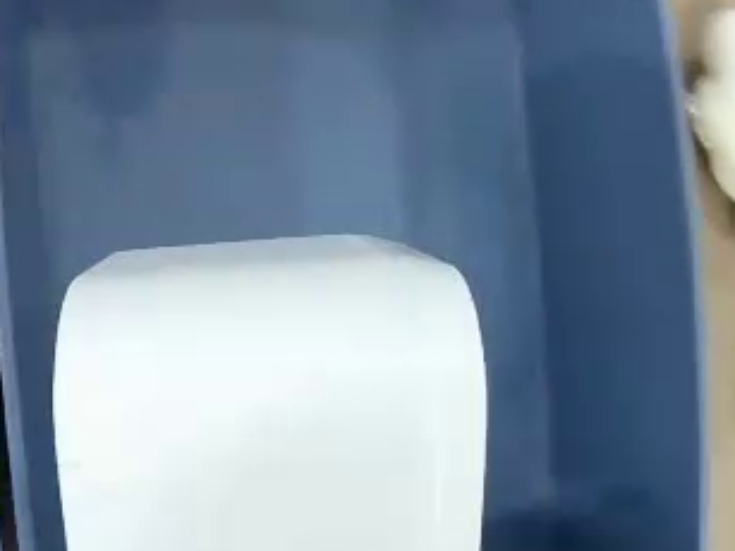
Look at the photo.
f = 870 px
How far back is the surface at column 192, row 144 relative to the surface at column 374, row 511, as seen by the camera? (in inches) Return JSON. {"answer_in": 7.9}
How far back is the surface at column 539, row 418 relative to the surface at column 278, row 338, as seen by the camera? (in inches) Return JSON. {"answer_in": 9.3}
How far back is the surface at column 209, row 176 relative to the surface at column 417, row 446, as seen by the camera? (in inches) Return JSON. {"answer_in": 8.0}
